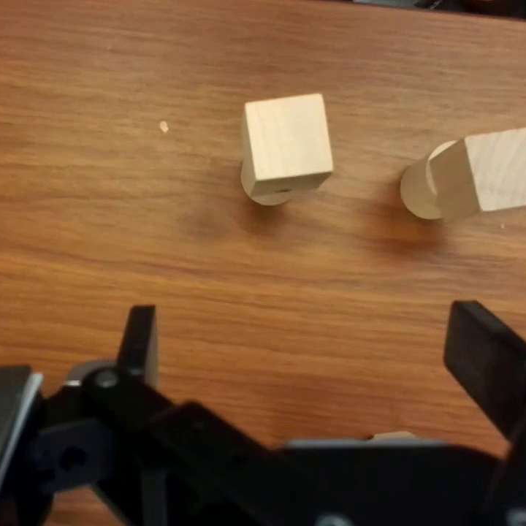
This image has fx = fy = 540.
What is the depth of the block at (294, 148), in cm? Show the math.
Actual size ≈ 3.2 cm
Opposite edges: (244, 155), (330, 144)
Size in pixels = √((330 - 244)² + (155 - 144)²) = 87 px
Depth = focal length × actual size / size in pixels = 540 × 3.2 / 87 = 19.9 cm
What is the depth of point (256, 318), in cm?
25.7
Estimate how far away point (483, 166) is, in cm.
19.8
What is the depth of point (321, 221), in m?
0.26
